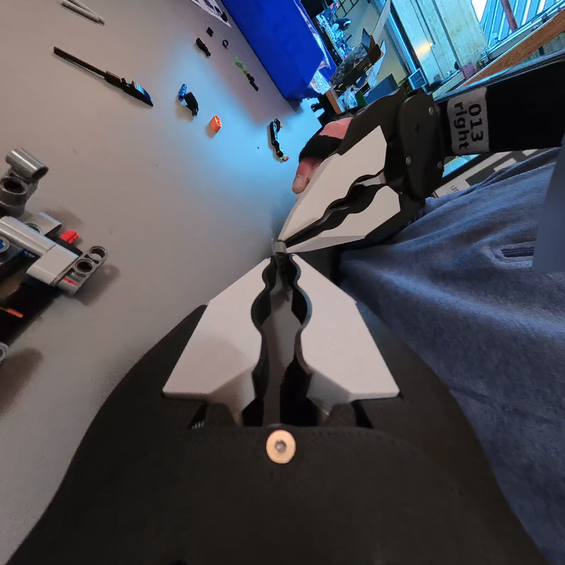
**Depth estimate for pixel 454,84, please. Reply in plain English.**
Around 4343mm.

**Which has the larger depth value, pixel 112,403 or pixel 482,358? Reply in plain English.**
pixel 482,358

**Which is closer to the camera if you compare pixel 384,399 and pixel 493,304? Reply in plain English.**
Pixel 384,399 is in front.

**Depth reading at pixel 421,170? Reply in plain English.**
183mm.

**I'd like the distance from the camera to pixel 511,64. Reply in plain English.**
The camera is 2769mm from pixel 511,64.

